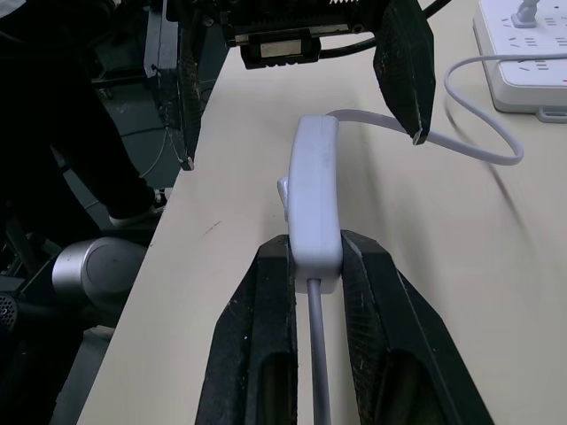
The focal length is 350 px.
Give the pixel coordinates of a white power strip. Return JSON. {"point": [524, 78]}
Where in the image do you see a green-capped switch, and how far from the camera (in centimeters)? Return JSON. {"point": null, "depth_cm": null}
